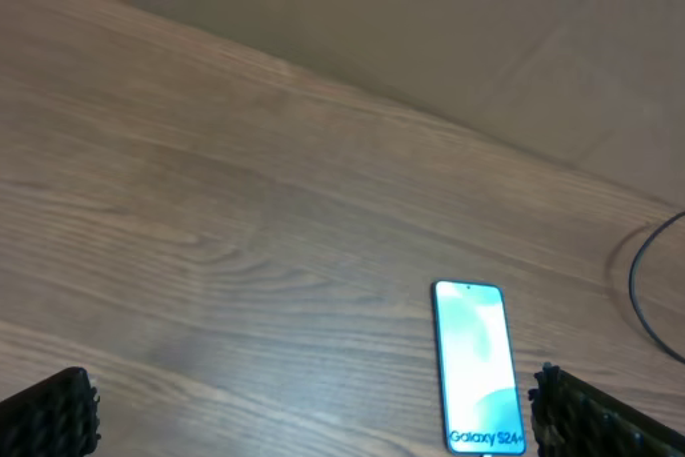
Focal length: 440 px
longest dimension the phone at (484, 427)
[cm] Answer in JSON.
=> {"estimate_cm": 15.7}
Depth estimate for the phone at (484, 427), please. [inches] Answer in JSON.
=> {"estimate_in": 15.1}
